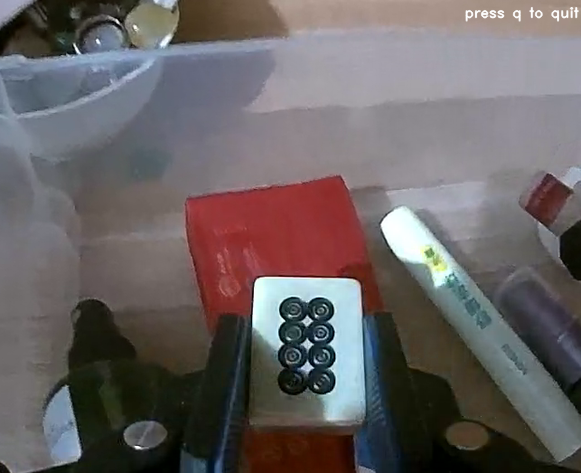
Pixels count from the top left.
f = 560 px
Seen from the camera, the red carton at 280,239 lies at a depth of 0.173 meters.
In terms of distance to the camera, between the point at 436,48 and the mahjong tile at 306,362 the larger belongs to the point at 436,48.
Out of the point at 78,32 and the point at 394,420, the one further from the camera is the point at 78,32.
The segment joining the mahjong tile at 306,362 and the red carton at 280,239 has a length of 0.065 meters.
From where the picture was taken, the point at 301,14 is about 0.273 meters away.
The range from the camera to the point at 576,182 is 0.200 meters.
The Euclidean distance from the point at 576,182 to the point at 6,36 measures 0.227 meters.
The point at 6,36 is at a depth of 0.176 meters.
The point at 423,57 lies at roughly 0.173 meters from the camera.
